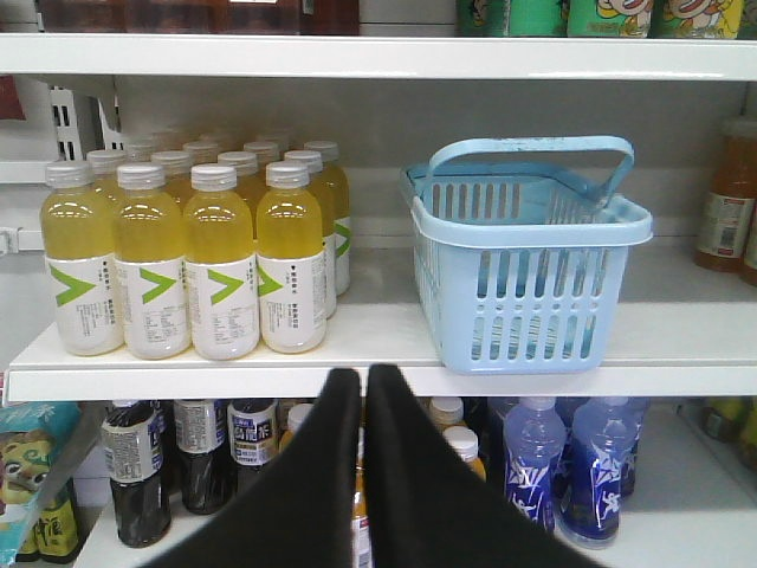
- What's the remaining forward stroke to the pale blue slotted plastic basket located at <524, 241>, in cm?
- 33.9cm.
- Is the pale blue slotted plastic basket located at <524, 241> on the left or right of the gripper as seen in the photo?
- Right.
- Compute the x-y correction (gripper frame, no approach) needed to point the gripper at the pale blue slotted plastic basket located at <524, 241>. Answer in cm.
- 13.4cm to the right, then 8.7cm down.
